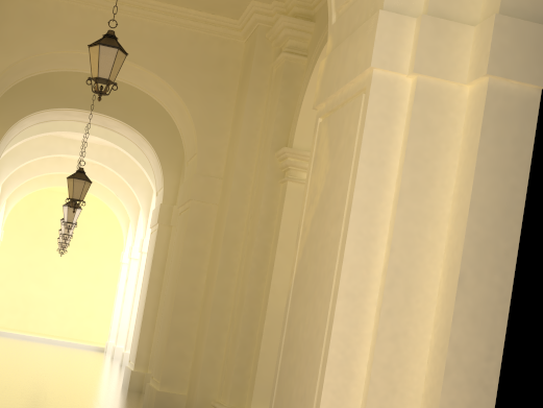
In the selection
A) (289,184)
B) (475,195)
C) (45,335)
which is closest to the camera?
(475,195)

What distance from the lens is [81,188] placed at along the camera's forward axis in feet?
56.5

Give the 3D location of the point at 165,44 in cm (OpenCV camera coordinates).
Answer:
(-175, -259, 1512)

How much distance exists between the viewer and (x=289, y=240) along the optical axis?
13073 mm

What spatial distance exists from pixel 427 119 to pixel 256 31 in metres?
8.22

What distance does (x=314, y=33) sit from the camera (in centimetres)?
1360

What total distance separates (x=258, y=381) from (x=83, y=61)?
630cm

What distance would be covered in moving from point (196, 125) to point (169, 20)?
1750 mm

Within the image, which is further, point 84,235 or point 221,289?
point 84,235

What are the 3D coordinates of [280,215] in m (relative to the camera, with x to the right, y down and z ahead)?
(0.13, 0.17, 13.17)

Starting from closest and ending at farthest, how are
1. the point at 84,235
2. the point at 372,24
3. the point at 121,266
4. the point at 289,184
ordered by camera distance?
1. the point at 372,24
2. the point at 289,184
3. the point at 121,266
4. the point at 84,235

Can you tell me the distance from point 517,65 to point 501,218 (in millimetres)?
1065

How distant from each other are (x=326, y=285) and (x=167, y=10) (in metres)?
9.27

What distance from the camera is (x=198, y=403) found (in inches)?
536

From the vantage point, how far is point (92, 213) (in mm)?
40832

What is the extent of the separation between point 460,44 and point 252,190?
7496 millimetres

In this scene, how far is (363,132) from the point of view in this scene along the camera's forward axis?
6.68 m

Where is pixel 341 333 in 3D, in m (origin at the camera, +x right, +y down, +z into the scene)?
(0.50, 0.92, 6.48)

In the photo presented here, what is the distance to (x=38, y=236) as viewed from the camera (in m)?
40.2

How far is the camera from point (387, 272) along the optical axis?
21.3 feet

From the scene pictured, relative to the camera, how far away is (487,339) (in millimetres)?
6305

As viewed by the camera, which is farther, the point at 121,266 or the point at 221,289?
the point at 121,266

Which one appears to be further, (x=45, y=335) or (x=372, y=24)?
(x=45, y=335)
